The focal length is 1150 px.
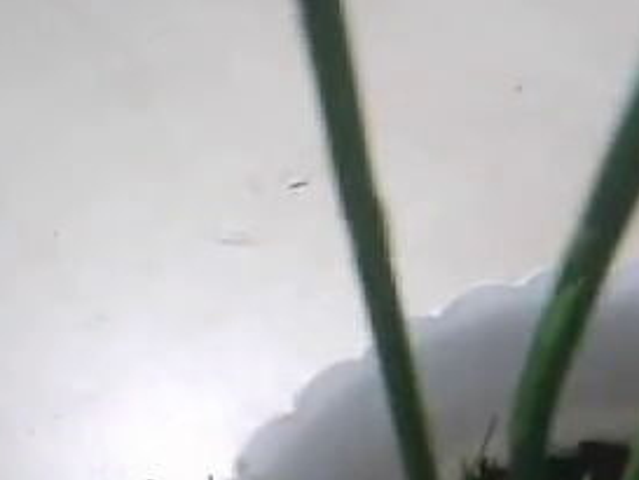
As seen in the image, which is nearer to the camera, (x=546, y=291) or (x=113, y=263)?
(x=546, y=291)

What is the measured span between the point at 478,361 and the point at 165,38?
0.253 m

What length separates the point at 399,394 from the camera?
169 mm

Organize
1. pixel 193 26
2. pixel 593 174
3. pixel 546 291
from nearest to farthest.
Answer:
pixel 546 291
pixel 593 174
pixel 193 26

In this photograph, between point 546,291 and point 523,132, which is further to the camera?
point 523,132

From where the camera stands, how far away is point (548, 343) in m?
0.164

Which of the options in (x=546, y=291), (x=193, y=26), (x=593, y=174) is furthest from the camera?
(x=193, y=26)

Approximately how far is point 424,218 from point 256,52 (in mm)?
108

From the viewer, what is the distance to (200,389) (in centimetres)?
27.1

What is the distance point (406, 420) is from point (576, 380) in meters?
0.027

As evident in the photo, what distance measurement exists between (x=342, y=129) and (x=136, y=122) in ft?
0.236

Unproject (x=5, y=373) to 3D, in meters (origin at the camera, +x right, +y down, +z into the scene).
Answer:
(-0.078, 0.034, 0.295)

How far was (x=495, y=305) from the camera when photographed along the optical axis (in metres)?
0.171

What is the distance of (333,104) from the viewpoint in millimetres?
337

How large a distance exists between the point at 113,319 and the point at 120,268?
0.019 metres

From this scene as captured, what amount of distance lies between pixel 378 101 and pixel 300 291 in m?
0.075

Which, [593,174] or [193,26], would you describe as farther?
[193,26]

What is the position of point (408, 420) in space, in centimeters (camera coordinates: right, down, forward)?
(1.3, 2.6, 16.7)

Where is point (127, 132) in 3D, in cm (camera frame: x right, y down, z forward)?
(-5.9, -3.3, 36.0)

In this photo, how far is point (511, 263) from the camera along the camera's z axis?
0.271 metres

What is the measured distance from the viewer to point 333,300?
27.9 cm

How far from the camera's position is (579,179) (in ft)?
0.936

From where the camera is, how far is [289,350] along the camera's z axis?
0.272 m
